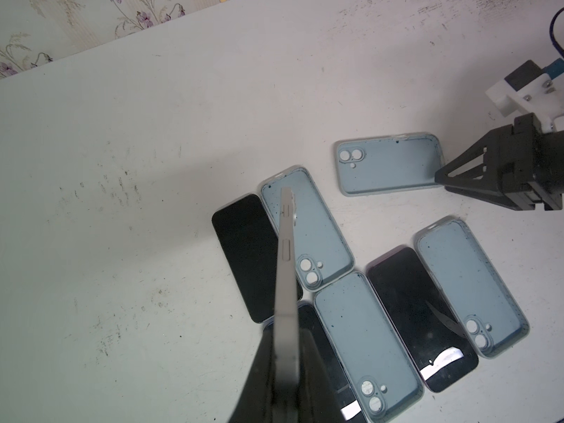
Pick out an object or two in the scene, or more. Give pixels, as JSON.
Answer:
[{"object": "phone", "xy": [285, 256]}]

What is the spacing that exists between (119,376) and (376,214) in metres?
0.376

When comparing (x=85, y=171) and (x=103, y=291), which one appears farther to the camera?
(x=85, y=171)

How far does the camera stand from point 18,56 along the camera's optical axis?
0.394m

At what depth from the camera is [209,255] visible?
0.321 metres

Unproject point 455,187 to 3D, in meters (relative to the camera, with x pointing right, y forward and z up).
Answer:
(0.213, 0.286, 0.028)

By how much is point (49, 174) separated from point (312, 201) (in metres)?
0.384

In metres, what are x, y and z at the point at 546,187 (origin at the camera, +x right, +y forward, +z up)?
(0.255, 0.222, 0.022)

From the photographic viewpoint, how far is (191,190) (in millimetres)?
341

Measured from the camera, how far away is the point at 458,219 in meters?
0.316

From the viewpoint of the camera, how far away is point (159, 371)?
0.293 meters

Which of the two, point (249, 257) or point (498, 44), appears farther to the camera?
point (498, 44)

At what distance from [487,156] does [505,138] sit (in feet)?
0.071

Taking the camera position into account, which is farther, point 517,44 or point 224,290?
point 517,44

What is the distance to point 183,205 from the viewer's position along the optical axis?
0.337 meters

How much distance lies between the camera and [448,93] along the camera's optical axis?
360 mm

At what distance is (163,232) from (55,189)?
17.4cm

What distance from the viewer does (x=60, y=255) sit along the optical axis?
329 millimetres
